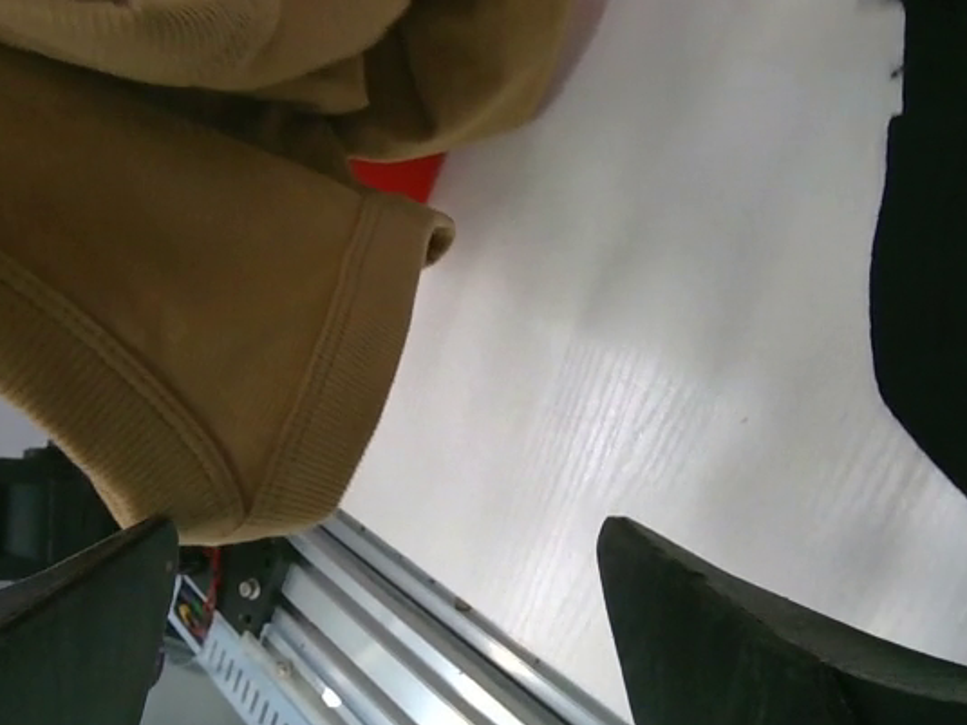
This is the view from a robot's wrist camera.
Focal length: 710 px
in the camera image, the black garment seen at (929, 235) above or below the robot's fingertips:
Above.
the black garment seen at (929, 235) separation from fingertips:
8 inches.
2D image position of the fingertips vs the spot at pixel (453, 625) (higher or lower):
Higher.
